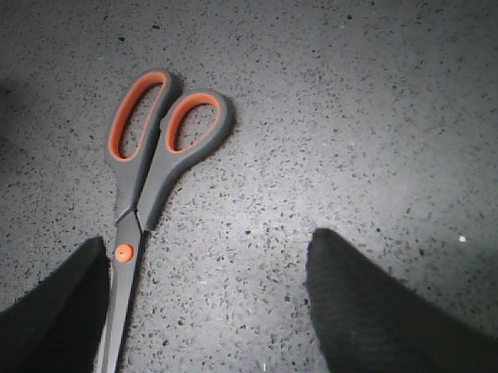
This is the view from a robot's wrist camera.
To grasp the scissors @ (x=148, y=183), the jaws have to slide left.
